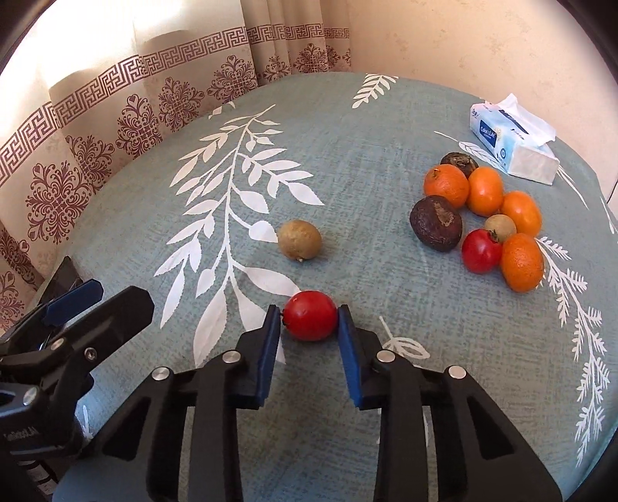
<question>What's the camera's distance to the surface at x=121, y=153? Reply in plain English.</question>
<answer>Relative to the camera, the surface at x=121, y=153 sits at a depth of 12.1 in.</answer>
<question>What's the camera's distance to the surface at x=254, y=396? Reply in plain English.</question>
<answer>Relative to the camera, the surface at x=254, y=396 sits at a depth of 2.5 in.</answer>
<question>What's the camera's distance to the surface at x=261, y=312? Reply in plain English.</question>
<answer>Relative to the camera, the surface at x=261, y=312 sits at a depth of 5.4 in.</answer>
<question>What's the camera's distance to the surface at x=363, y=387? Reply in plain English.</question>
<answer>Relative to the camera, the surface at x=363, y=387 sits at a depth of 2.7 in.</answer>
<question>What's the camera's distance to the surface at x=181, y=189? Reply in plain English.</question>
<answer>Relative to the camera, the surface at x=181, y=189 sits at a depth of 9.0 in.</answer>
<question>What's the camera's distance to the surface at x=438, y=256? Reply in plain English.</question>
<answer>Relative to the camera, the surface at x=438, y=256 sits at a depth of 5.7 in.</answer>
